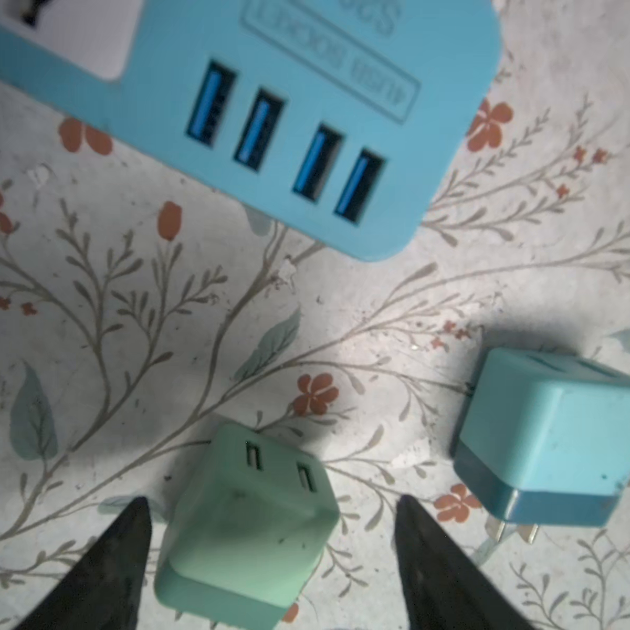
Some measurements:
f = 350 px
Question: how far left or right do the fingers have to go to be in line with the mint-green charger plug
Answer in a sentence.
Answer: The arm's lateral step to align the jaws with the mint-green charger plug is 0.4 centimeters to the left.

